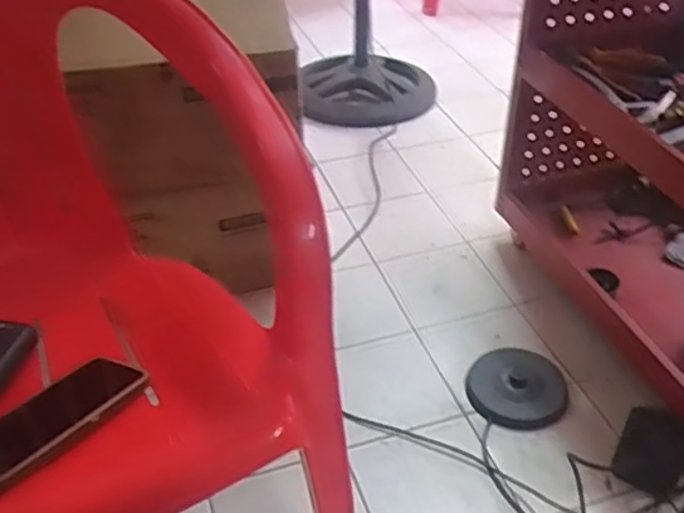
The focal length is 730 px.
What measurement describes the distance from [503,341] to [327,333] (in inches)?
29.55

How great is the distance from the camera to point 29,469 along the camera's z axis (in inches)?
24.57

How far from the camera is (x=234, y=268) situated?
56.49 inches

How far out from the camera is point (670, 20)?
150.9 cm

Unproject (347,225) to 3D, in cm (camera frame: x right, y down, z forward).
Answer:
(1.3, -7.1, 168.9)

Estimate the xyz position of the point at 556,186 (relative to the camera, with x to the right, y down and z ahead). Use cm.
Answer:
(47.6, -15.5, 160.7)

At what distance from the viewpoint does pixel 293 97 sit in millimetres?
1291

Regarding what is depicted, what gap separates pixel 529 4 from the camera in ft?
4.591

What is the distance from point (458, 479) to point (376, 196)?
887mm

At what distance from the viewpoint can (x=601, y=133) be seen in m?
1.629

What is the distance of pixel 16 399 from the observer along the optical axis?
2.346ft

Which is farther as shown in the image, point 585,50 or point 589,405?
point 585,50

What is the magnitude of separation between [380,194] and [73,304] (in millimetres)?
1095

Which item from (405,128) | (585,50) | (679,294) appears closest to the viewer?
(679,294)

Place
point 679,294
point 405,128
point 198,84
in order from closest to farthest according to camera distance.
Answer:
point 198,84 → point 679,294 → point 405,128

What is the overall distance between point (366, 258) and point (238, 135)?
2.684 ft

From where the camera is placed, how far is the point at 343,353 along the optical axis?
131.5 centimetres

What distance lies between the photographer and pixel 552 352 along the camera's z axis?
1.347m

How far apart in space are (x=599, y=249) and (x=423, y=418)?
60.9 centimetres

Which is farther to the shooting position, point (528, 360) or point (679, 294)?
point (679, 294)

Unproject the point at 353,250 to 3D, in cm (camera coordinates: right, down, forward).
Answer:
(2.7, -1.2, 161.3)

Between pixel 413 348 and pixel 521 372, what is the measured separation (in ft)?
0.674

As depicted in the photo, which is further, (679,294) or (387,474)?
(679,294)
